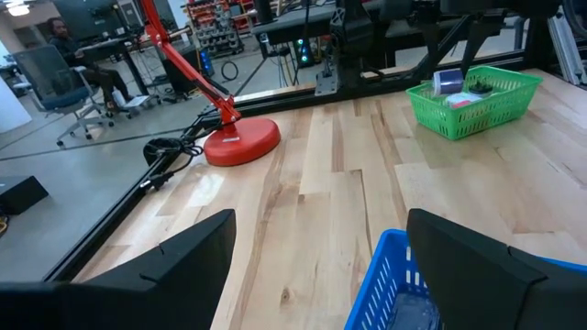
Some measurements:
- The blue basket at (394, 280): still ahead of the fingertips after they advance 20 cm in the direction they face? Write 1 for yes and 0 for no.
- 0
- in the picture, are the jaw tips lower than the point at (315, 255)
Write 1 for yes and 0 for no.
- 0.
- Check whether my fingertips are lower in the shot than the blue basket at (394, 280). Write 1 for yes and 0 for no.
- 0.
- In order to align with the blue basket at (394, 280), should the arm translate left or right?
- Right, I think.
